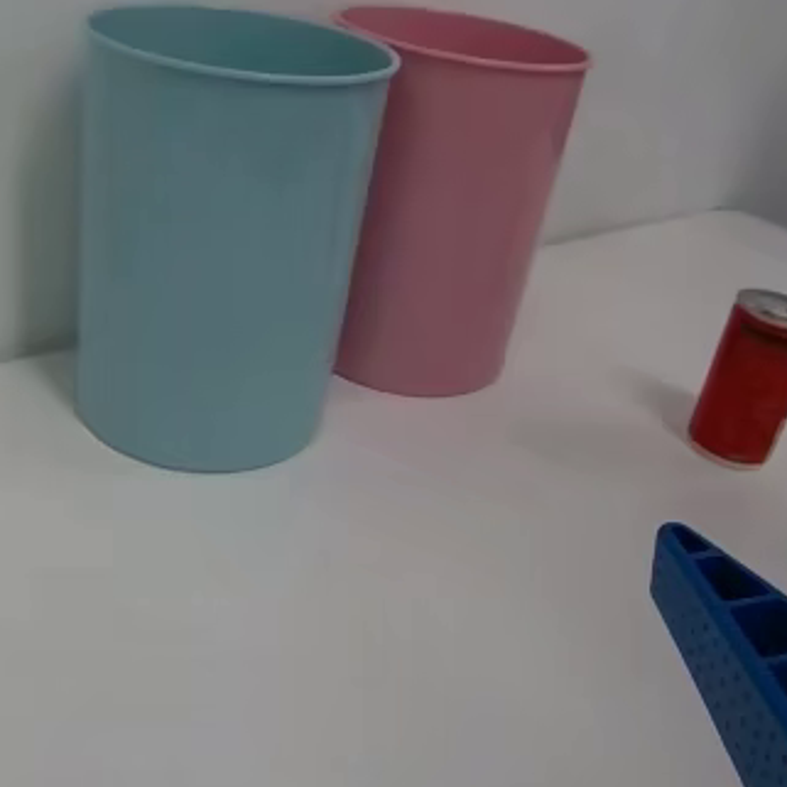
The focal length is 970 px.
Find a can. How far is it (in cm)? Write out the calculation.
Pixel: (763, 351)
Edges: (722, 462), (786, 295)
Apparent size = sqrt((786 - 722)^2 + (462 - 295)^2) = 179 px
Actual size ≈ 10.9 cm
Depth = focal length * actual size / apparent size = 970 * 10.9 / 179 = 59.1 cm
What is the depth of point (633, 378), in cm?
67.1
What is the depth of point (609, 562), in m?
0.482
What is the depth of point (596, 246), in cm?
90.6
